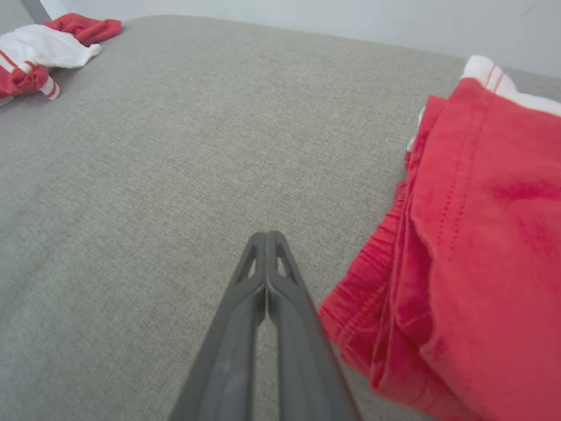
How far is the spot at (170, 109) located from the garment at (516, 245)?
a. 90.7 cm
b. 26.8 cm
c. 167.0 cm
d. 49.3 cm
b.
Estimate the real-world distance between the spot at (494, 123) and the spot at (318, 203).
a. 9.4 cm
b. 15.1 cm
a.
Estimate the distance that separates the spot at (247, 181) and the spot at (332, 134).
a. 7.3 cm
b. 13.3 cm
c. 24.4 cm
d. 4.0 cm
a.
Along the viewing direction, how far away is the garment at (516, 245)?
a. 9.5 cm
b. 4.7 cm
a.
